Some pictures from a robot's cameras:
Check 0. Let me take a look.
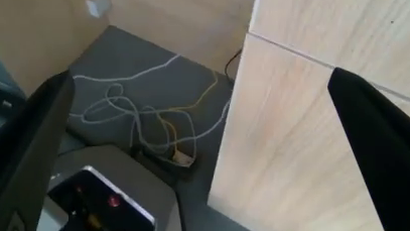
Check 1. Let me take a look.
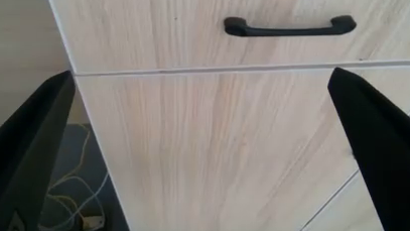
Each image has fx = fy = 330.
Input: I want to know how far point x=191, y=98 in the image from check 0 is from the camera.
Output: 121.5 centimetres
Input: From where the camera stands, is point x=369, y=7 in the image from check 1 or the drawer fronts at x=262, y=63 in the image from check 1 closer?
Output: point x=369, y=7 in the image from check 1
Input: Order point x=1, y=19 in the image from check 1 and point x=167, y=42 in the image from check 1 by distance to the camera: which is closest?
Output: point x=167, y=42 in the image from check 1
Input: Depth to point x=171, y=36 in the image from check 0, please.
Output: 123.6 centimetres
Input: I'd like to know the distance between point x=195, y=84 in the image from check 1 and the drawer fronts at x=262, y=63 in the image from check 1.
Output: 8.6 centimetres
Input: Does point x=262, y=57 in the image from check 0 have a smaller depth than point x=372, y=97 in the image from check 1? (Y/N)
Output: N
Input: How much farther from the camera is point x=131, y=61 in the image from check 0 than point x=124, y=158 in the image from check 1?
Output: 74.6 centimetres
